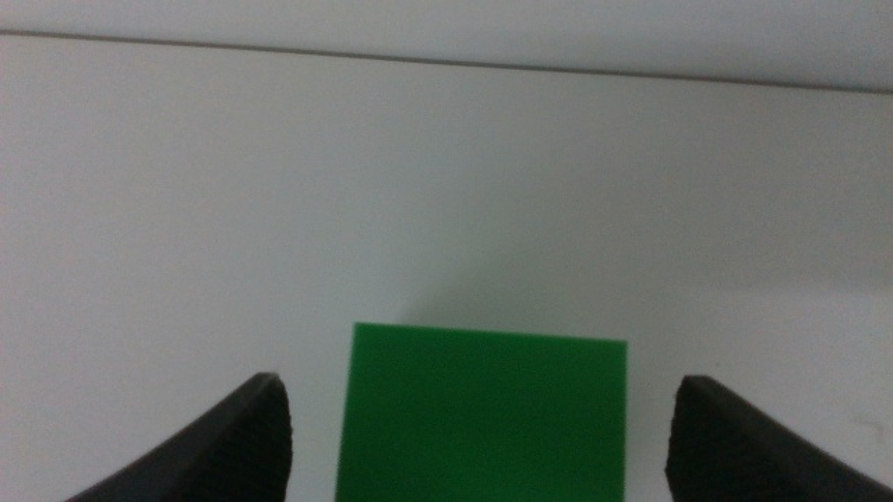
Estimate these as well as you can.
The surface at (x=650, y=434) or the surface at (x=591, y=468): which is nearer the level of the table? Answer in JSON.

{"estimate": "surface at (x=650, y=434)"}

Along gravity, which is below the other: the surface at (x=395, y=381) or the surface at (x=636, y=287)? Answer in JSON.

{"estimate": "surface at (x=636, y=287)"}

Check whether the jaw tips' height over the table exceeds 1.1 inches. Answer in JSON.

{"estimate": true}

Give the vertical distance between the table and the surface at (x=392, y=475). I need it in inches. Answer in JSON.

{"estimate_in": 1.6}

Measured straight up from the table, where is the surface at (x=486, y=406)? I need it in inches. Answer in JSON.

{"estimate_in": 1.6}

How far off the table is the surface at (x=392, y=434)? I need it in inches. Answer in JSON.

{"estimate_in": 1.6}

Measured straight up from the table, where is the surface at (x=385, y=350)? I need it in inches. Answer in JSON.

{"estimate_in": 1.5}

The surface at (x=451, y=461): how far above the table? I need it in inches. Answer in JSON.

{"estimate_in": 1.6}

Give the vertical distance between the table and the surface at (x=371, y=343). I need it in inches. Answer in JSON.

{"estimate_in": 1.5}

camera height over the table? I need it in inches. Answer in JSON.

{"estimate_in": 6.4}

